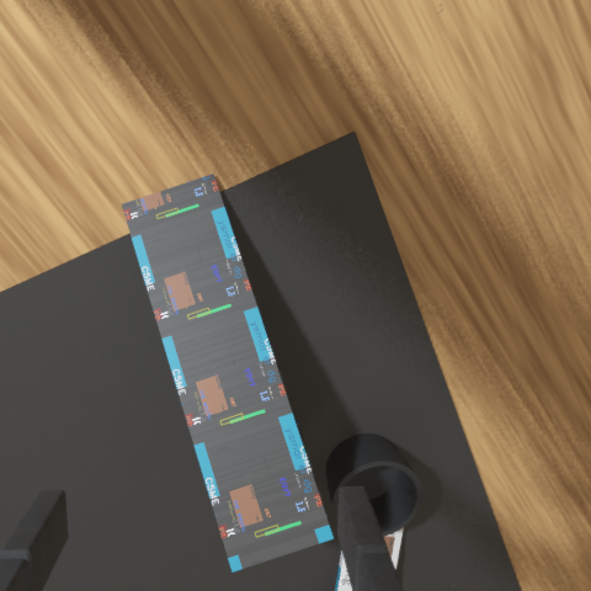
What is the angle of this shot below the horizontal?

69°

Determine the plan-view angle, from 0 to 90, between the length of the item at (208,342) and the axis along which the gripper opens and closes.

72°

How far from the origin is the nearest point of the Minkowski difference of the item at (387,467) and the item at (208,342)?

22 millimetres

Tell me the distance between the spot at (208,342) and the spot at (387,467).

168 millimetres

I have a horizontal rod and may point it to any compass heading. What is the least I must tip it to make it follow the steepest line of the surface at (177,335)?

28°

